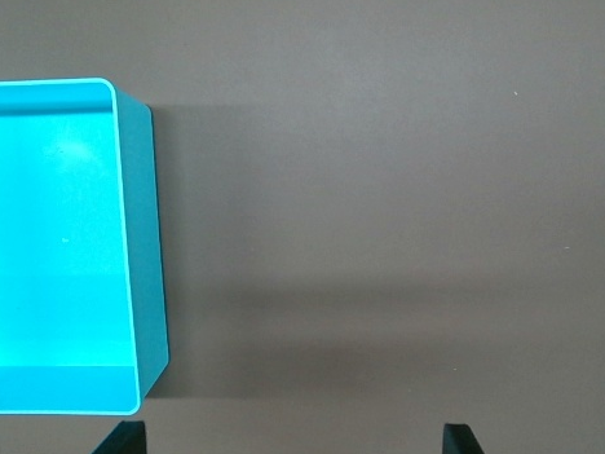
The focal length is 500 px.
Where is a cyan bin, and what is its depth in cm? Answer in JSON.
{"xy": [38, 317], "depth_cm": 58.5}
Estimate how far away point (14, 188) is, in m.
0.56
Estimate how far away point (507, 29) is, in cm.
51.1
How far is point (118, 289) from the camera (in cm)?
57.5
